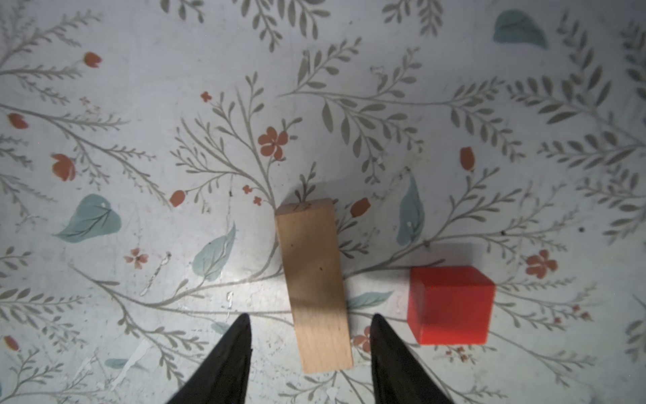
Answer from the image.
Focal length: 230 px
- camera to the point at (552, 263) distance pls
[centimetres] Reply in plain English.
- Estimated at 11.0 cm.
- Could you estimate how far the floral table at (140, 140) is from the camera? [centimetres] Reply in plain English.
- Around 10.0 cm.
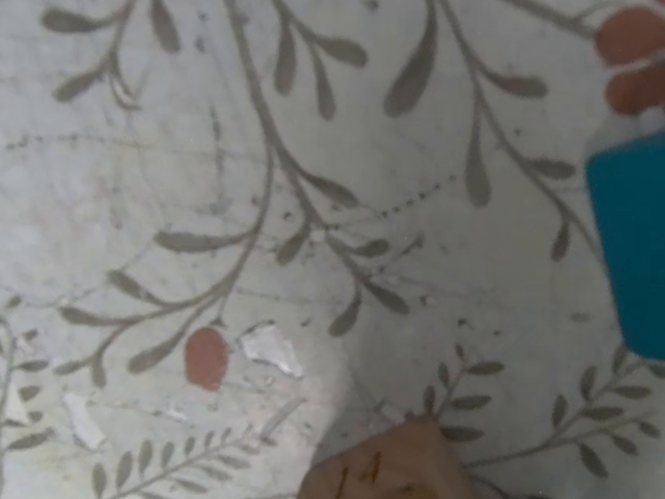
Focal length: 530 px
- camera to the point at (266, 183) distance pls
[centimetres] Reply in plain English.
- Estimated at 8.0 cm.
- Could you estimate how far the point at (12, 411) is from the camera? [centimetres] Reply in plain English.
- Around 10.4 cm.
